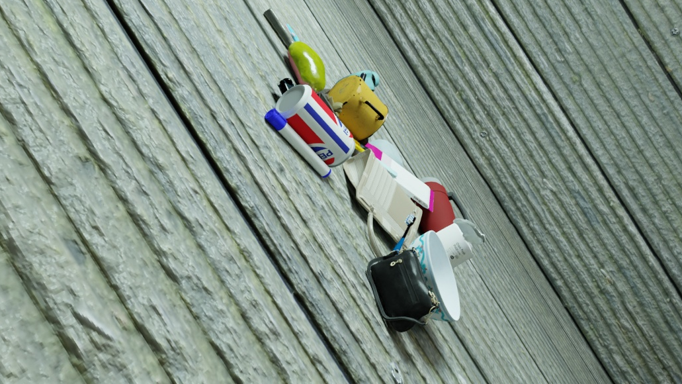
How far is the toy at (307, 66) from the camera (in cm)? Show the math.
Edges: (297, 40), (319, 91)
Actual size across the view ≈ 10.7 cm
Size in the image = √((319 − 297)² + (91 − 40)²) = 56 px
Focal length ≈ 610 px
Distance from the camera = focal length × actual size / size in the image = 610 × 10.7 / 56 = 116.6 cm
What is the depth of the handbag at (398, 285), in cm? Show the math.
Edges: (392, 251), (421, 324)
Actual size across the view ≈ 11.4 cm
Size in the image = √((421 − 392)² + (324 − 251)²) = 79 px
Distance from the camera = focal length × actual size / size in the image = 610 × 11.4 / 79 = 88.0 cm
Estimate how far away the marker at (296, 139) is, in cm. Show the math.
Edges: (267, 111), (329, 175)
Actual size across the view ≈ 13.5 cm
Size in the image = √((329 − 267)² + (175 − 111)²) = 89 px
Distance from the camera = focal length × actual size / size in the image = 610 × 13.5 / 89 = 92.5 cm
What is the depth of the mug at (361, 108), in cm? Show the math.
Edges: (339, 80), (377, 130)
Actual size across the view ≈ 12.5 cm
Size in the image = √((377 − 339)² + (130 − 80)²) = 63 px
Distance from the camera = focal length × actual size / size in the image = 610 × 12.5 / 63 = 121.0 cm
